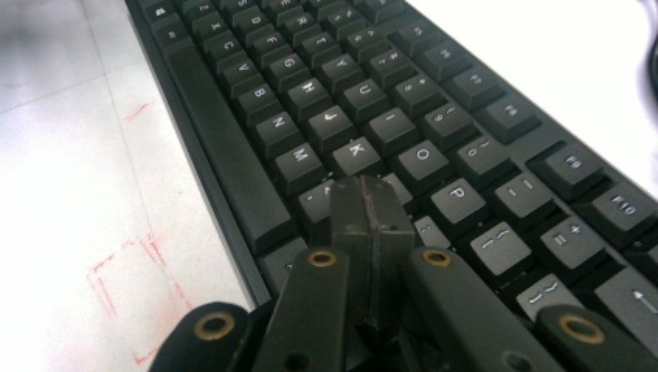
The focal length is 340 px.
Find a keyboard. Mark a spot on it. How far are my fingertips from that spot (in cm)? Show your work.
Where the fingertips would meet: at (355, 205), depth: about 11.2 cm
Keyboard: at (323, 90), depth: about 14.1 cm
Ahead = object depth - fingertip depth = 14.1 - 11.2 = 2.9 cm
Right of the fingertips: about -1.1 cm
Down from the fingertips: about -4.6 cm
Total distance = sqrt(ahead^2 + right^2 + down^2) = sqrt(2.9^2 + (-1.1)^2 + (-4.6)^2) = 5.5 cm
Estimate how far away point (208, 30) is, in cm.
16.9
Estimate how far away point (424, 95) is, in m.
0.134
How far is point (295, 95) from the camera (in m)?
0.141
